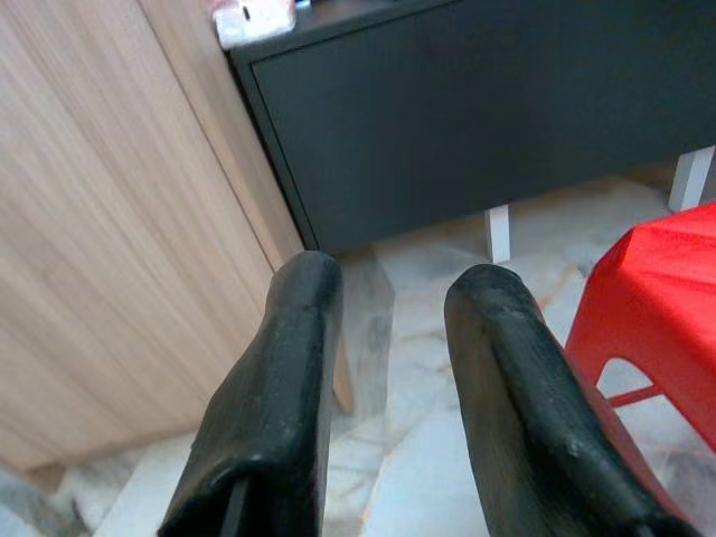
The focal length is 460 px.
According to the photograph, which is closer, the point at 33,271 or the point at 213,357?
the point at 33,271

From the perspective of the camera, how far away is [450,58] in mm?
573

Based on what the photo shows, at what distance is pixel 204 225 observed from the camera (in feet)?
1.602

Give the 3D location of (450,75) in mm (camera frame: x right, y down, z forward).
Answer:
(119, -256, 586)

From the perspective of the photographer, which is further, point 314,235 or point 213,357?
point 314,235

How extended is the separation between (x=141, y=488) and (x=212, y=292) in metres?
0.436

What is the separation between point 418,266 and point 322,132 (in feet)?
1.550

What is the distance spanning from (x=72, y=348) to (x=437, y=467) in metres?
0.527

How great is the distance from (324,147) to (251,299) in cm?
23.3

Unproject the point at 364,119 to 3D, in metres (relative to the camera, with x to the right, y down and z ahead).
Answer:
(0.006, -0.204, 0.607)

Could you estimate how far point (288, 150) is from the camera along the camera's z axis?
619 millimetres

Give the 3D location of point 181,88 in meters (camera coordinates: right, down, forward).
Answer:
(-0.158, -0.162, 0.399)

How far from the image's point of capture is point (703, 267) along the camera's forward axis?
0.283m

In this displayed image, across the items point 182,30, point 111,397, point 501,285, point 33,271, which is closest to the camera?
point 501,285

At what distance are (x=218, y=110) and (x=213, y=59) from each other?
74mm

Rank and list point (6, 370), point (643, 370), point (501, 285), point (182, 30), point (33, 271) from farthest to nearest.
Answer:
point (6, 370), point (33, 271), point (182, 30), point (643, 370), point (501, 285)

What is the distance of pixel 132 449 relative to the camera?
31.58 inches

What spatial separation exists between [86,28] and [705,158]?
3.193 ft

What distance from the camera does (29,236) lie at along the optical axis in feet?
1.532

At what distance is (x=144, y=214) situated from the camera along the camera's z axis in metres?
0.470

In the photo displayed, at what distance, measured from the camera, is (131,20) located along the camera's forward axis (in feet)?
1.180

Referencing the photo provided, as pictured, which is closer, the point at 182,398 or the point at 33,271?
the point at 33,271

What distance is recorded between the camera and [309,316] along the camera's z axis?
0.238ft
